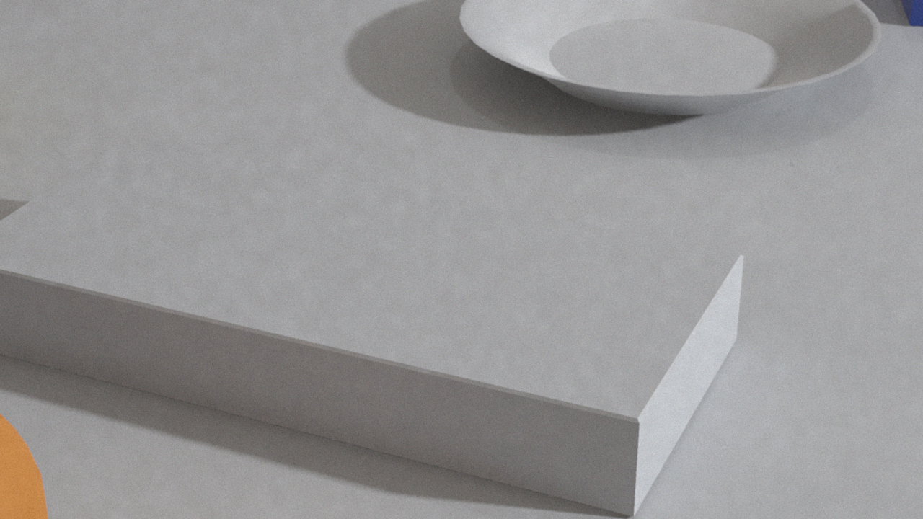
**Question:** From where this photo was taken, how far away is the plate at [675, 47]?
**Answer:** 696 mm

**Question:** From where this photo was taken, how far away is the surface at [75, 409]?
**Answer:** 459 mm

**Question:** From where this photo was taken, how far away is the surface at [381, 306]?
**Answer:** 451 mm

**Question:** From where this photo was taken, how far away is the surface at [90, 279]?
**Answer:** 464 mm

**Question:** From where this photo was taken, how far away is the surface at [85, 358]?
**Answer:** 470 mm

